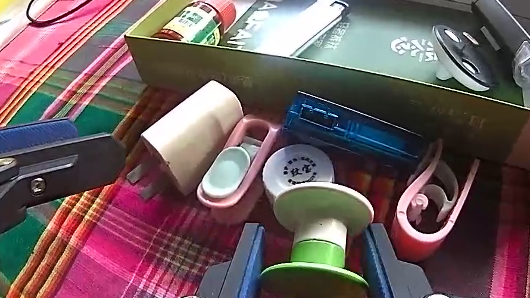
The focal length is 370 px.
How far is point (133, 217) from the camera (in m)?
0.146
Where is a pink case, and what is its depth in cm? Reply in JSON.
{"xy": [231, 174], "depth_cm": 13.3}
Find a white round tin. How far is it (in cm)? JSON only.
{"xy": [299, 169], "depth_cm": 13.5}
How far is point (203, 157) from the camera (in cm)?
14.2
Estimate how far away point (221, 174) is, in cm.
13.3
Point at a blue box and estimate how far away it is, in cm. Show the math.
Pixel: (350, 130)
Edges: (285, 113), (422, 156)
Span in pixels = √((422 - 285)² + (156 - 113)²) = 144 px
Physical span ≈ 5.4 cm
Depth = focal length · physical span / span in pixels = 370 · 5.4 / 144 = 13.9 cm
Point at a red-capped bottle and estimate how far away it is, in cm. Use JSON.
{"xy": [192, 19], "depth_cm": 18.8}
